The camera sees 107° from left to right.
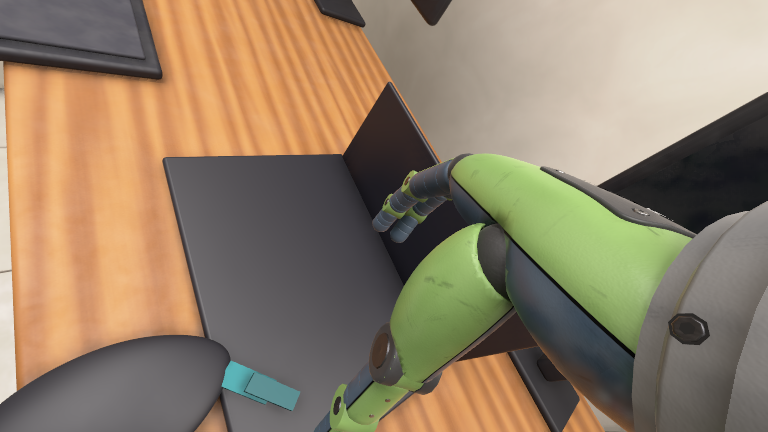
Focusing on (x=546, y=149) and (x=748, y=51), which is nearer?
(x=748, y=51)

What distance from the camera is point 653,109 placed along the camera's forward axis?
0.976m

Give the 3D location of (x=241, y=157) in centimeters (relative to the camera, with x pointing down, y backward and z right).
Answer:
(-10.1, -49.4, -24.7)

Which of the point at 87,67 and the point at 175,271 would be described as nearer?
the point at 175,271

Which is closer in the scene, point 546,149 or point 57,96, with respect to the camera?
point 57,96

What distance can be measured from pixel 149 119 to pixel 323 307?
41.2 centimetres

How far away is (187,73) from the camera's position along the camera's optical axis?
0.543 m

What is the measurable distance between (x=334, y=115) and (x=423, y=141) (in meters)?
0.346

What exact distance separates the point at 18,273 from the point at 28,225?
5.8 cm

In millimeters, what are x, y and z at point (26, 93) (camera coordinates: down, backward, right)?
(-168, -391, -489)

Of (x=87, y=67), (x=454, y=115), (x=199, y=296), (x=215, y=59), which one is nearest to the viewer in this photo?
(x=199, y=296)

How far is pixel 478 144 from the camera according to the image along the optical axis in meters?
1.484

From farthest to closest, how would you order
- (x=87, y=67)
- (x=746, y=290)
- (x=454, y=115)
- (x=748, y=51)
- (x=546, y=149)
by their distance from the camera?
(x=454, y=115), (x=546, y=149), (x=748, y=51), (x=87, y=67), (x=746, y=290)

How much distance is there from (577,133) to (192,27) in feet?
4.295

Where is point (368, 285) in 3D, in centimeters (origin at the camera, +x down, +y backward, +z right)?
(12.0, -49.5, -2.7)

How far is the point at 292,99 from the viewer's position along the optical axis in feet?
2.153

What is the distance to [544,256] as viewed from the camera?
0.061 metres

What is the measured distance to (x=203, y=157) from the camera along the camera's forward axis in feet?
1.505

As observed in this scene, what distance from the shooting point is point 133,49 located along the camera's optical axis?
475 mm

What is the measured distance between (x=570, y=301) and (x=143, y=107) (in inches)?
24.56

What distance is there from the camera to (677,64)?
91.9 centimetres

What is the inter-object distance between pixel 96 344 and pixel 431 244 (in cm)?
42.5

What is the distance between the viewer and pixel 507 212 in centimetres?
7.8
